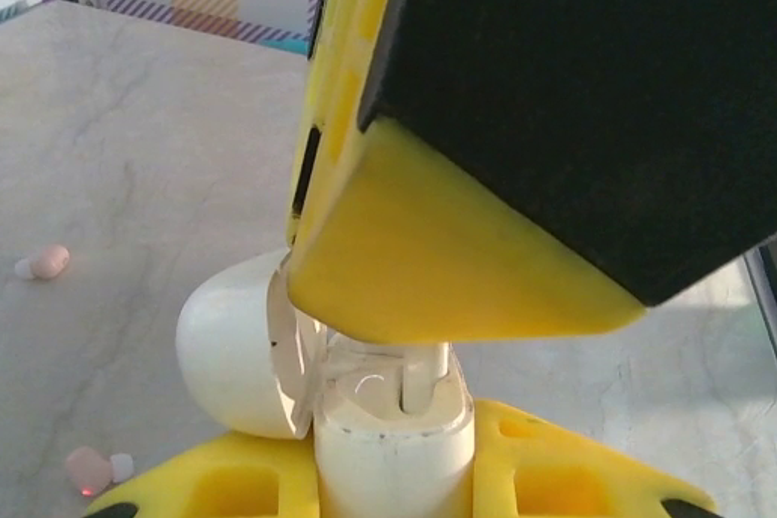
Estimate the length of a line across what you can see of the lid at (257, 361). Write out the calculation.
Real size ≈ 2.2 cm
Edge pixels: (215, 276), (295, 437)
Size in pixels = √((295 − 215)² + (437 − 276)²) = 180 px
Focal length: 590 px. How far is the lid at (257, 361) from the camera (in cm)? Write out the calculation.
Depth = focal length × real size ÷ size in pixels = 590 × 2.2 ÷ 180 = 7.2 cm
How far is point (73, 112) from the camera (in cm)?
48.1
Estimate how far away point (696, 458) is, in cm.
30.2
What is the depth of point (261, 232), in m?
0.396
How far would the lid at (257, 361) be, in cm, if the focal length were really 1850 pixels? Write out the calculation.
Depth = focal length × real size ÷ size in pixels = 1850 × 2.2 ÷ 180 = 22.6 cm
